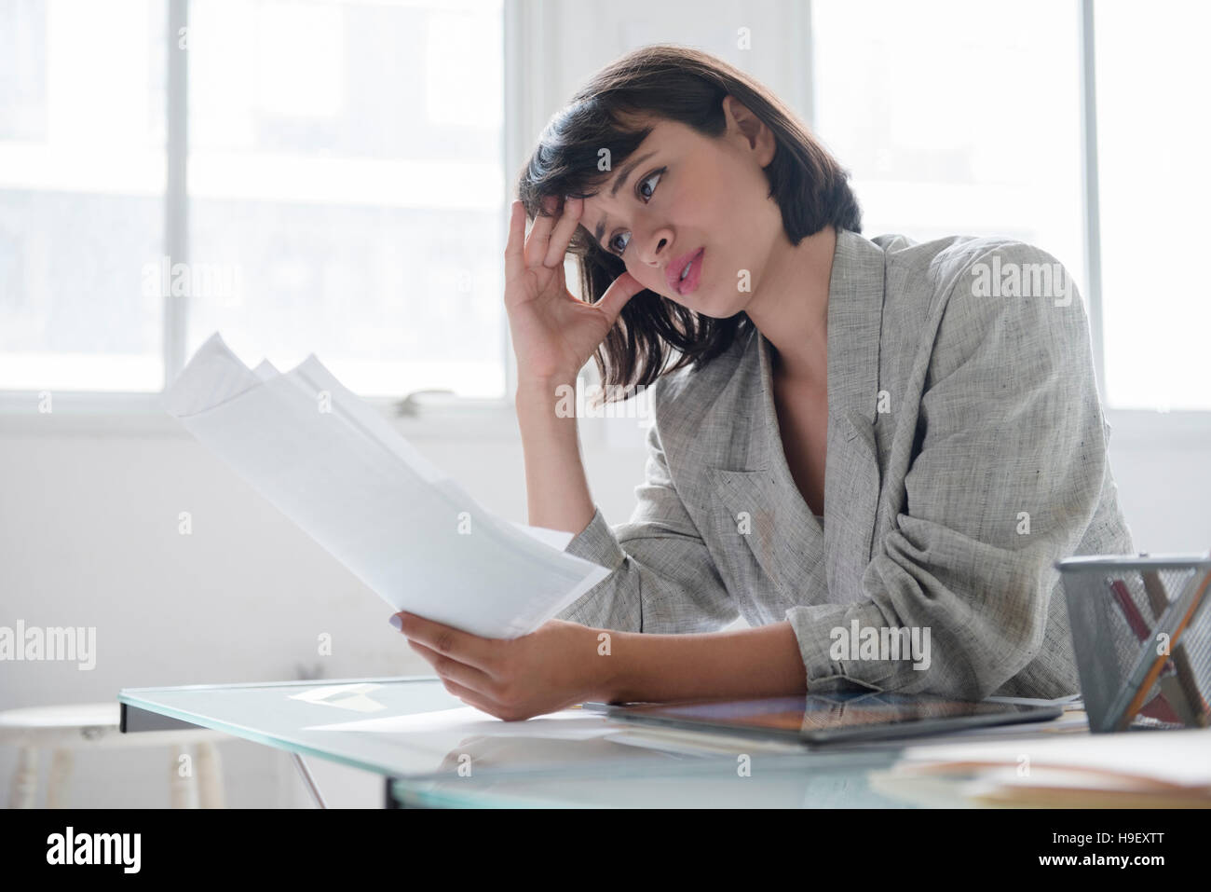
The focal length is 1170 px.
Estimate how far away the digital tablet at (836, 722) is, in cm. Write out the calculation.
Edge pixels: (622, 722), (1062, 704)
Physical size ≈ 24.2 cm
Apparent size = √((1062 − 622)² + (722 − 704)²) = 440 px
Distance = focal length × physical size / apparent size = 1170 × 24.2 / 440 = 64.3 cm
